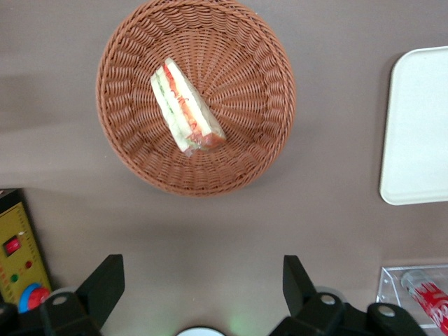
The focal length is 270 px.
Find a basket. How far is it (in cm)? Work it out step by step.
Location: (227, 52)
Edges: (96, 98), (295, 98)
Size in pixels = 295 − 96 = 199 px
Actual size ≈ 28.8 cm
Depth = focal length × actual size ÷ size in pixels = 270 × 28.8 ÷ 199 = 39.1 cm
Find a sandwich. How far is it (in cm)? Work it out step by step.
Location: (194, 129)
Edges: (164, 119), (201, 97)
Size in pixels = √((201 − 164)² + (119 − 97)²) = 43 px
Actual size ≈ 5.7 cm
Depth = focal length × actual size ÷ size in pixels = 270 × 5.7 ÷ 43 = 35.8 cm
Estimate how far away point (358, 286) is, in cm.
57.7
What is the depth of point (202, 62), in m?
0.412
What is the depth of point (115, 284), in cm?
13.9
